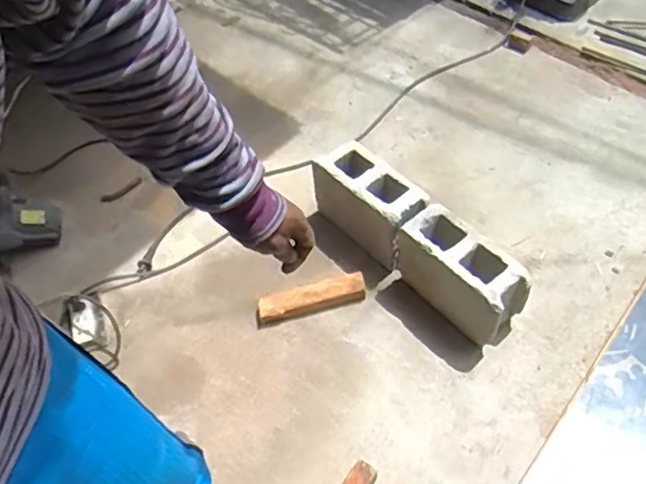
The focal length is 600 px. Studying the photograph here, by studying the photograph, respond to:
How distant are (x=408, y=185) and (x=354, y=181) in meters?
0.128

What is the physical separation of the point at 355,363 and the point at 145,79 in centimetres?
96.8

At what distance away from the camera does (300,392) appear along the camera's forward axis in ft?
4.210

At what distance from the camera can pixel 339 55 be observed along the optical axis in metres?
2.020

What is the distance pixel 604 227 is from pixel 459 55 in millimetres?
785

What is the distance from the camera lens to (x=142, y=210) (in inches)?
64.17

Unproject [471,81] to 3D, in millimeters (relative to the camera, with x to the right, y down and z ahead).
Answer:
(487, -528, 1920)

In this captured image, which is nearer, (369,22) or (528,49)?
(528,49)

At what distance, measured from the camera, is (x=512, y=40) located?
6.296 ft

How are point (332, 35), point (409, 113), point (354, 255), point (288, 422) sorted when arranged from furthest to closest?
point (332, 35) → point (409, 113) → point (354, 255) → point (288, 422)

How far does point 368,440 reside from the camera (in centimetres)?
121.9

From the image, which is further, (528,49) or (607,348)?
(528,49)

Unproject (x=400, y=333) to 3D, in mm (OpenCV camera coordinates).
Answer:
(174, 203, 1351)

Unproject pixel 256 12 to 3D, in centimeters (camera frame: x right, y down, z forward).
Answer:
(-24.5, -84.7, 220.2)

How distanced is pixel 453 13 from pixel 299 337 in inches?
57.55

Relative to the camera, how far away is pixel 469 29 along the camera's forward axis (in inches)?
85.03

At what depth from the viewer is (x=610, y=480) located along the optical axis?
3.616ft

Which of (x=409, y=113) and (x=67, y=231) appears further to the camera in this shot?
(x=409, y=113)

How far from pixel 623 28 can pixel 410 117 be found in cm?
91.1

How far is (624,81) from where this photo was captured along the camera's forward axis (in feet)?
6.044

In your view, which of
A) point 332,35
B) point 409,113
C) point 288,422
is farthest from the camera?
point 332,35

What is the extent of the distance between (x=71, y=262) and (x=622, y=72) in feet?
5.626

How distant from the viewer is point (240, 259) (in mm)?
1486
